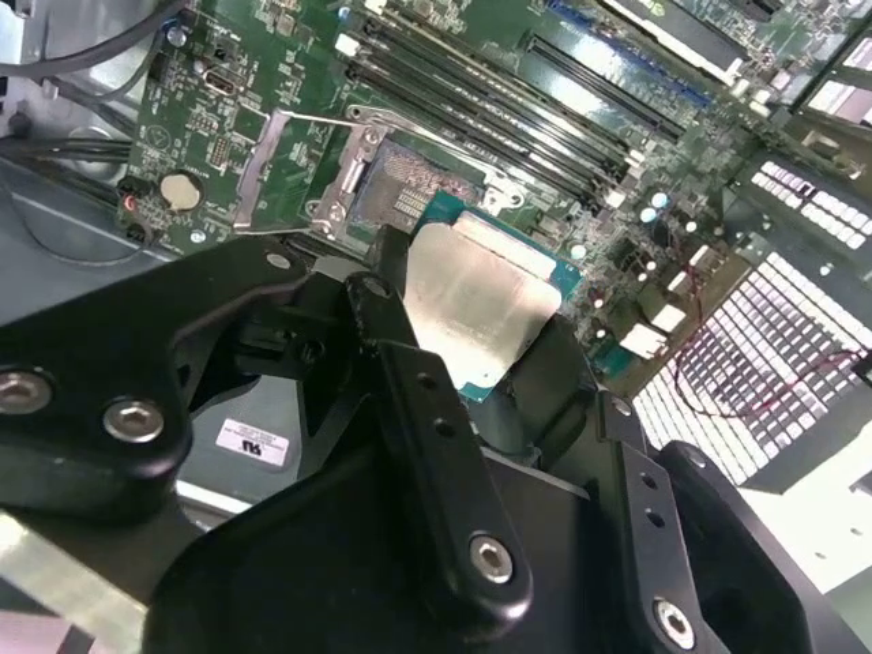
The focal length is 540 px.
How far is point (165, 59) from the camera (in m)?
0.26
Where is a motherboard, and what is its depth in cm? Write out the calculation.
Location: (594, 126)
Edge pixels: (130, 178), (735, 178)
Size in pixels = 735 − 130 = 605 px
Actual size ≈ 32.2 cm
Distance = focal length × actual size / size in pixels = 540 × 32.2 / 605 = 28.7 cm
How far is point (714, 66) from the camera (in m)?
0.19
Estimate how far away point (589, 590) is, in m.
0.08
